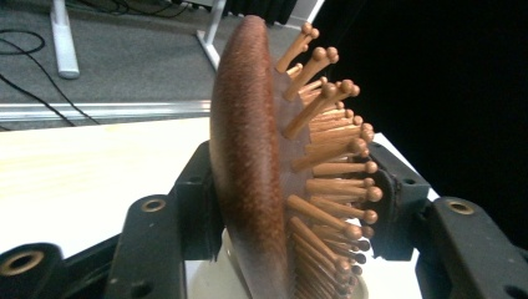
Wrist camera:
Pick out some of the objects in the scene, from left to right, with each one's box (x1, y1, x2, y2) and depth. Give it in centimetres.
- white metal table leg: [50, 0, 80, 78], 108.5 cm
- white metal table leg: [197, 0, 225, 70], 161.0 cm
- black curtain: [290, 0, 367, 78], 129.2 cm
- black curtain: [314, 0, 528, 249], 101.2 cm

